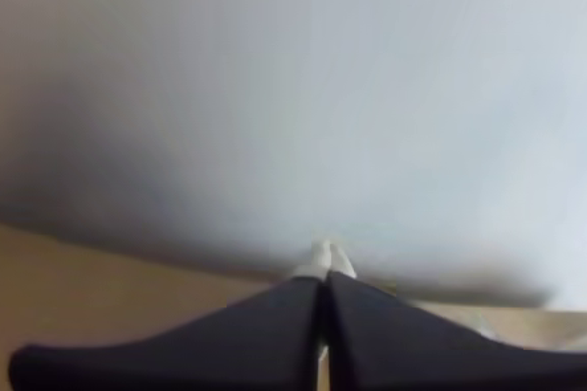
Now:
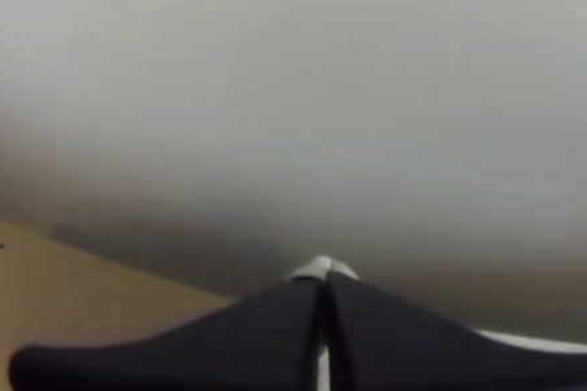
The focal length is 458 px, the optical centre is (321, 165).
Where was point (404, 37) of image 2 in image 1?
[137, 78]
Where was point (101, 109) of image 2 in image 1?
out of view
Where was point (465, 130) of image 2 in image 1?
[177, 134]
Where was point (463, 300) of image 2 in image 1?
[189, 236]
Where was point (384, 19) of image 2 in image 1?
[125, 67]
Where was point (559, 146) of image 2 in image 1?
[243, 145]
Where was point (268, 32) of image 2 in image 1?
[57, 72]
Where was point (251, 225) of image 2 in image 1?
[54, 187]
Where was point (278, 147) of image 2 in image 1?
[67, 141]
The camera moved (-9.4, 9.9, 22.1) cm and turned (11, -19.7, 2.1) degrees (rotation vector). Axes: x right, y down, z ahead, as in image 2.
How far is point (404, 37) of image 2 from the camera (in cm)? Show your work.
Match in image 1: (137, 78)
Lens distortion: too large to triangulate
Estimated depth ≈ 32.2 cm
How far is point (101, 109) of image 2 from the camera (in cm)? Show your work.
Match in image 1: out of view, so can't triangulate
Estimated depth ≈ 37.1 cm
